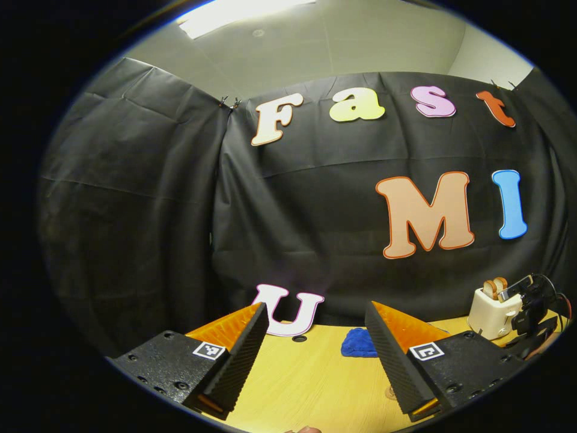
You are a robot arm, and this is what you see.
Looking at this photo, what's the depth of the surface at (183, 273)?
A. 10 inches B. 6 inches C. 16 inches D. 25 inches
D.
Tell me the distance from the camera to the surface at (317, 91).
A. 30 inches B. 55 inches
A.
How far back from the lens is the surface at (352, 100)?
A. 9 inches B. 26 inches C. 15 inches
B.
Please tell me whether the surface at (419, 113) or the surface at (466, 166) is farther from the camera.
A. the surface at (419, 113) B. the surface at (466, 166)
A.
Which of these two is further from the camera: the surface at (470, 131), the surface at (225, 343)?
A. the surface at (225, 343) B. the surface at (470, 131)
B.
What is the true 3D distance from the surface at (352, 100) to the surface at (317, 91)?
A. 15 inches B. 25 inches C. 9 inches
C.
